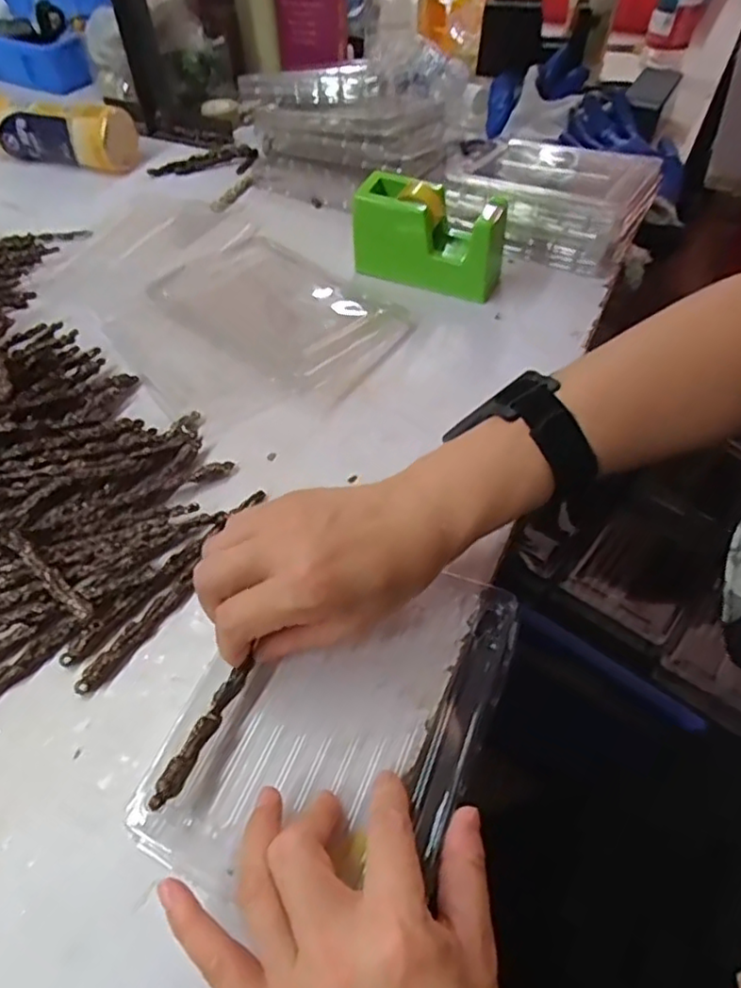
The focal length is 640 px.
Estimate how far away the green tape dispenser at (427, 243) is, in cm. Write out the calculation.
Opposite edges: (351, 212), (503, 250)
True span: about 13.9 cm
Span in the image = sqrt((503 - 351)^2 + (250 - 212)^2) = 157 px
Depth = focal length * true span / span in the image = 640 * 13.9 / 157 = 56.7 cm
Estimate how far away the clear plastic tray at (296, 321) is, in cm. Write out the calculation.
Opposite edges: (175, 268), (373, 371)
True span: about 18.8 cm
Span in the image = sqrt((373 - 175)^2 + (371 - 268)^2) = 223 px
Depth = focal length * true span / span in the image = 640 * 18.8 / 223 = 54.0 cm
